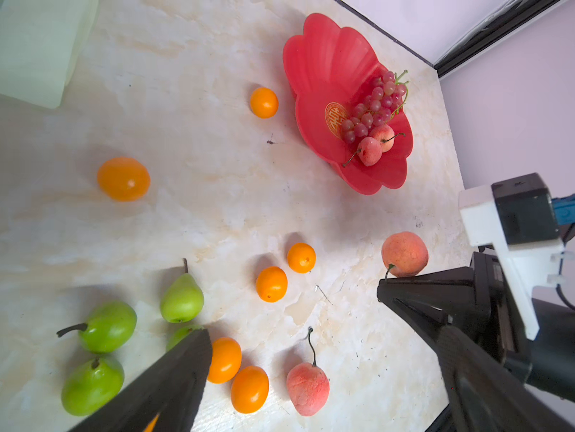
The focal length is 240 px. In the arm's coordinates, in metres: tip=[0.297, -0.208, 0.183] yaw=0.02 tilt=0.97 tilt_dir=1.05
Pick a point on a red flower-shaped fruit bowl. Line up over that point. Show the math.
Red flower-shaped fruit bowl: pixel (331, 65)
Where the gripper would land: (209, 315)
Offset right in the picture ≈ 0.133 m
Offset up in the picture ≈ 0.335 m
Picture right, in the arm's axes = (cos(yaw), sin(yaw)) = (cos(0.02), sin(0.02)) = (1.000, 0.020)
Picture up, in the arm's axes = (-sin(yaw), cos(yaw)) = (-0.020, 1.000)
Move = offset right · picture right + offset up · picture up = 0.133 · (1.000, 0.020) + 0.335 · (-0.020, 1.000) = (0.126, 0.338) m
New position = tip + move = (0.297, -0.208) + (0.126, 0.338) = (0.423, 0.130) m
Distance to move = √(0.126² + 0.338²) = 0.361 m
Lined up already (within 0.02 m)? 0.361 ≥ 0.02, so no
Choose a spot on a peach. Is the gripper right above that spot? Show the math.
Peach: pixel (403, 249)
Where the gripper would land: (209, 315)
Offset right in the picture ≈ 0.131 m
Offset up in the picture ≈ 0.051 m
Picture right, in the arm's axes = (cos(yaw), sin(yaw)) = (cos(0.02), sin(0.02)) = (1.000, 0.020)
Picture up, in the arm's axes = (-sin(yaw), cos(yaw)) = (-0.020, 1.000)
Move = offset right · picture right + offset up · picture up = 0.131 · (1.000, 0.020) + 0.051 · (-0.020, 1.000) = (0.130, 0.054) m
New position = tip + move = (0.297, -0.208) + (0.130, 0.054) = (0.427, -0.154) m
Distance to move = √(0.130² + 0.054²) = 0.141 m
Lined up (within 0.02 m)? 0.141 ≥ 0.02, so no
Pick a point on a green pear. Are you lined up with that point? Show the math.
Green pear: pixel (106, 329)
Where the gripper would land: (209, 315)
Offset right in the picture ≈ -0.070 m
Offset up in the picture ≈ -0.003 m
Picture right, in the arm's axes = (cos(yaw), sin(yaw)) = (cos(0.02), sin(0.02)) = (1.000, 0.020)
Picture up, in the arm's axes = (-sin(yaw), cos(yaw)) = (-0.020, 1.000)
Move = offset right · picture right + offset up · picture up = -0.070 · (1.000, 0.020) + (-0.003) · (-0.020, 1.000) = (-0.070, -0.004) m
New position = tip + move = (0.297, -0.208) + (-0.070, -0.004) = (0.227, -0.212) m
Distance to move = √((-0.070)² + (-0.004)²) = 0.070 m
Lined up (within 0.02 m)? 0.070 ≥ 0.02, so no
